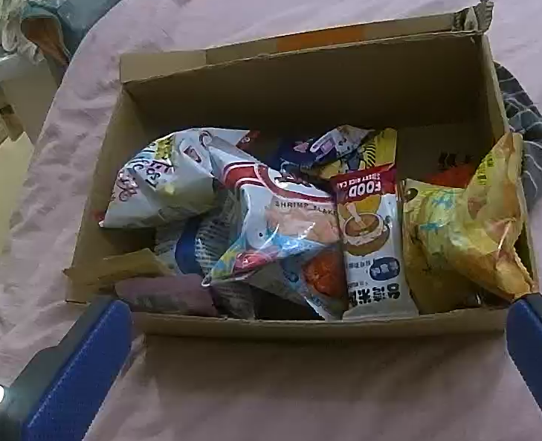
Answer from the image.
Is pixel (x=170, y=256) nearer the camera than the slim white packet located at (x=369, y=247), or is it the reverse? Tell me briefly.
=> The slim white packet located at (x=369, y=247) is nearer.
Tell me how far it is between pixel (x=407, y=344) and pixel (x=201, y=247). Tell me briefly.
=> My estimate is 15.0 centimeters.
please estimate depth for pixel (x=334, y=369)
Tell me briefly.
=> Roughly 28.4 centimeters from the viewpoint.
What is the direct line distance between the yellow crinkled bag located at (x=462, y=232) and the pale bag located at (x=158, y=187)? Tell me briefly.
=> Around 18.9 centimeters.
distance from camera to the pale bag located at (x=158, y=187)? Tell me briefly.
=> 29.3 centimeters, roughly.
